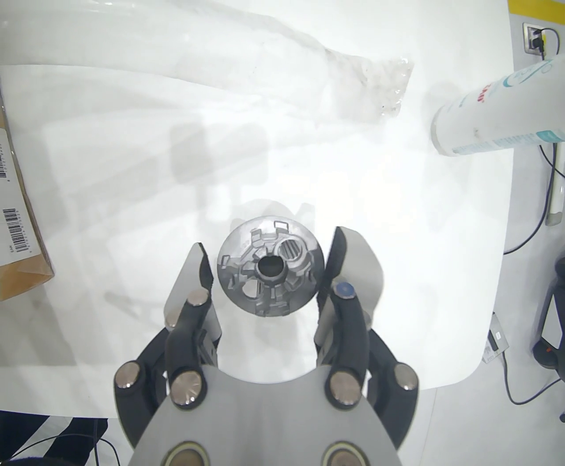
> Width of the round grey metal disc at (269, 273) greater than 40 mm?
Yep
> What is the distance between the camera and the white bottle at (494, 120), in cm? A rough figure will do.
10 cm
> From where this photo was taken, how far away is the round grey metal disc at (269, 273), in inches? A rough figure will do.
4 in
